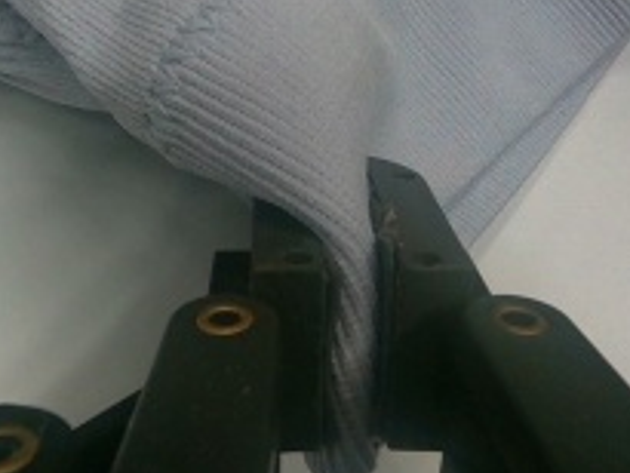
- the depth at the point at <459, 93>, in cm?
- 14.3 cm.
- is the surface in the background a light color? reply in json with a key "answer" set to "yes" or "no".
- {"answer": "yes"}
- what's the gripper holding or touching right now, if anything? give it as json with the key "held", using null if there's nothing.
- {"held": "light blue-grey ribbed fabric"}
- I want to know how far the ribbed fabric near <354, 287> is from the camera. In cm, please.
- 8.8 cm.
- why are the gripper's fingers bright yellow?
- they aren't yellow, the gripper's fingers are black.
